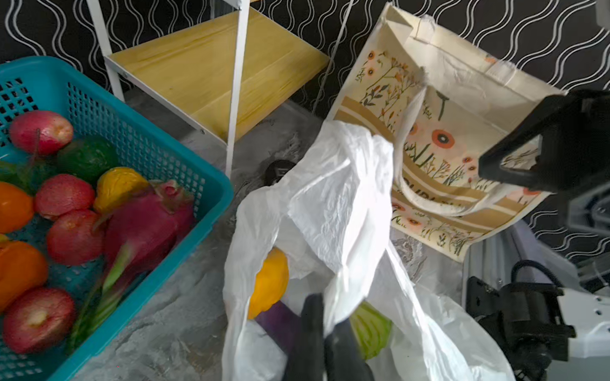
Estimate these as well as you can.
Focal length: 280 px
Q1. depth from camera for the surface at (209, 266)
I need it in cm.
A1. Roughly 43.5 cm.

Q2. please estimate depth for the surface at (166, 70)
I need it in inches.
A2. Looks like 15.1 in.

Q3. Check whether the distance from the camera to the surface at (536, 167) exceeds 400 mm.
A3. Nope.

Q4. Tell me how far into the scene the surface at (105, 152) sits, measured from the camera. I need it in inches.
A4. I'd estimate 16.4 in.

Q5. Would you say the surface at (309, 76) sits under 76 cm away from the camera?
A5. Yep.

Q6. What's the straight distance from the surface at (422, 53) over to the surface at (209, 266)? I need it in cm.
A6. Somewhere around 47.7 cm.

